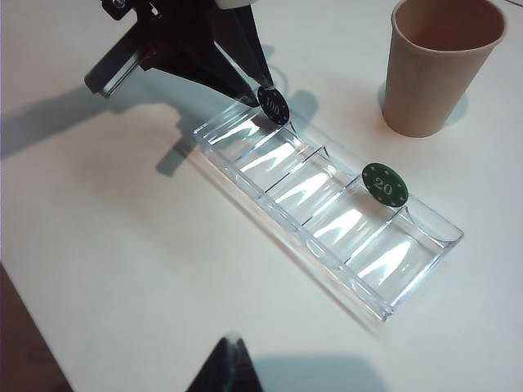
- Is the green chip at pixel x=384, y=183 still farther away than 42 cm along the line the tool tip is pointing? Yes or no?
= No.
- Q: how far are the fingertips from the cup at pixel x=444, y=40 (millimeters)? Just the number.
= 290
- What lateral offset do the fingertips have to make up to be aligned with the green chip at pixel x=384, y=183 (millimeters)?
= right by 91
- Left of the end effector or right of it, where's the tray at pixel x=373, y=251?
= right
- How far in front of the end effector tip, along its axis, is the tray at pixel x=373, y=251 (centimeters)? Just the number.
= 14.8
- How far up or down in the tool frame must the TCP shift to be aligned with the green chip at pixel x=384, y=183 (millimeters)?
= down by 52
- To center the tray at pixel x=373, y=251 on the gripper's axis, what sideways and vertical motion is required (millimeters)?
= right by 83, down by 94
